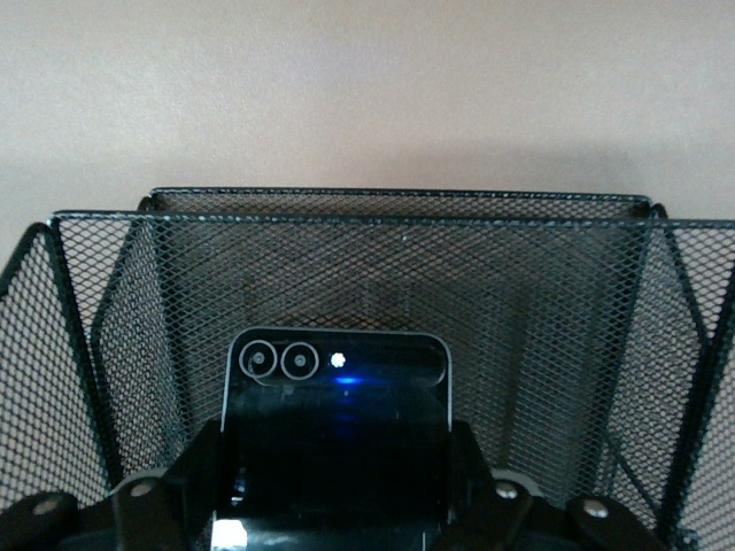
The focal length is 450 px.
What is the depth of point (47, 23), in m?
0.193
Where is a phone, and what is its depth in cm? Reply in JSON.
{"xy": [335, 462], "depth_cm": 14.2}
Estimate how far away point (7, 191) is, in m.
0.215
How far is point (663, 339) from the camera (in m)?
0.202
